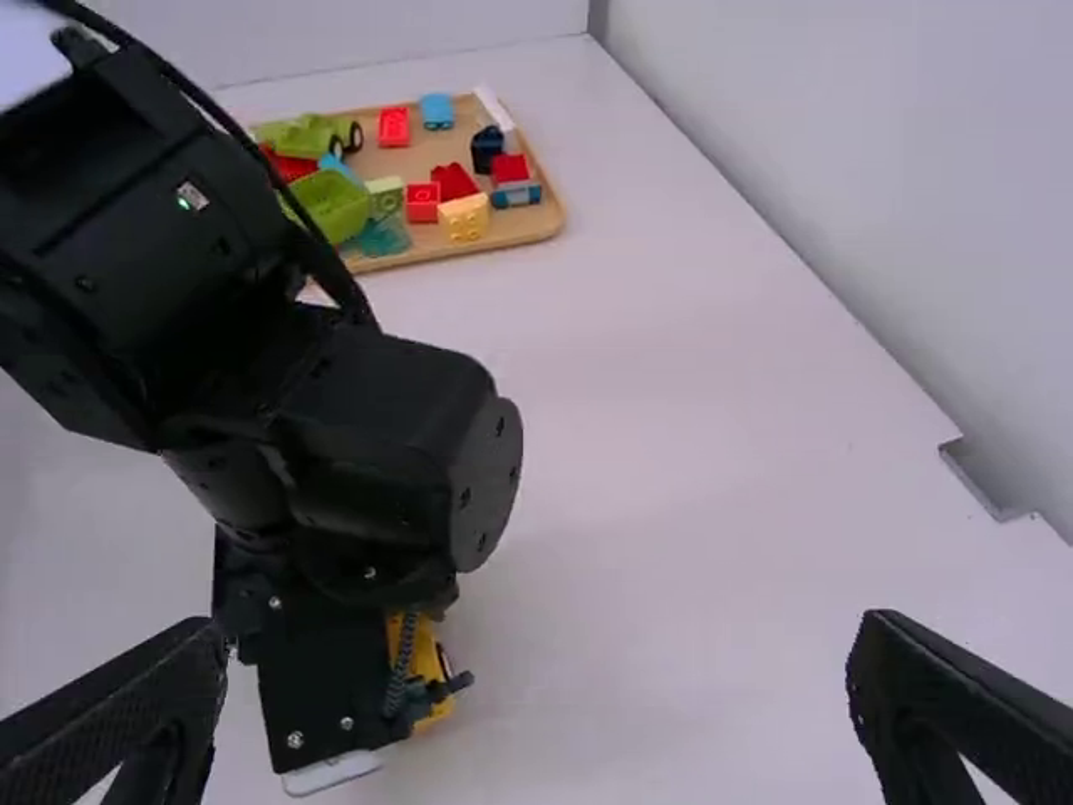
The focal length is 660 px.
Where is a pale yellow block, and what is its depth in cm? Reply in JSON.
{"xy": [463, 217], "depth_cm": 57.5}
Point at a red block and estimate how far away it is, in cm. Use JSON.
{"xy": [423, 197], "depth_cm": 60.3}
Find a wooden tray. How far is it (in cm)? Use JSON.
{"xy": [520, 225], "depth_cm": 61.4}
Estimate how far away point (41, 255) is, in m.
0.146
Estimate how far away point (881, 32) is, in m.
0.485
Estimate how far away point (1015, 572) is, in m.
0.409
